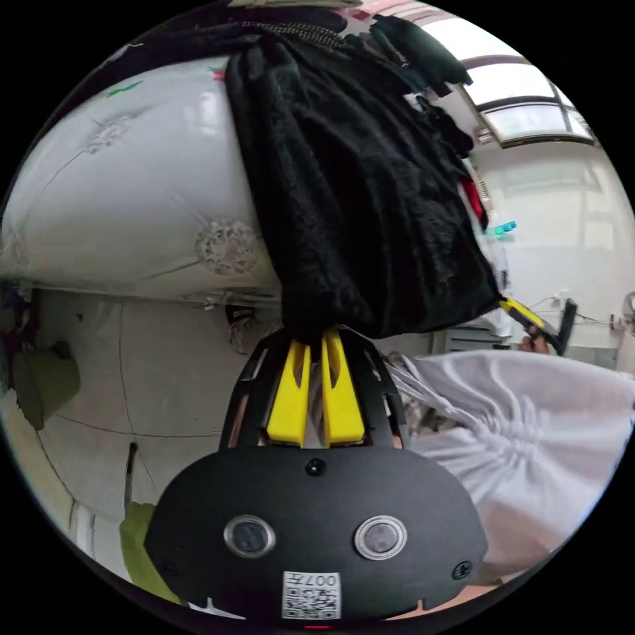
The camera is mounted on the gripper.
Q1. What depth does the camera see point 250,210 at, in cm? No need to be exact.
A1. 8

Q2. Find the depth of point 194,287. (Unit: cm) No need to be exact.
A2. 11

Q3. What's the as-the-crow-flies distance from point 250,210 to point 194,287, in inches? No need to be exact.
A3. 3

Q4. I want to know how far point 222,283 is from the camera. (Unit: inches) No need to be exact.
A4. 4

